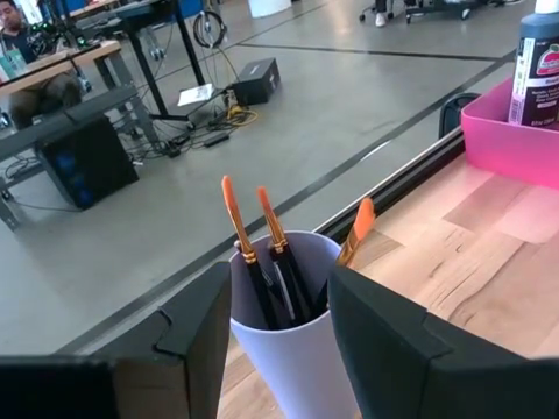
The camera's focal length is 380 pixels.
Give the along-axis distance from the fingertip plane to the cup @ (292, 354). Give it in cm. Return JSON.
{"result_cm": 6.2}
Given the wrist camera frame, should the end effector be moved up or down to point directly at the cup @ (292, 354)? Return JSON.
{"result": "down"}
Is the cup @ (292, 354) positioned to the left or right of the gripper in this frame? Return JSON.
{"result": "right"}
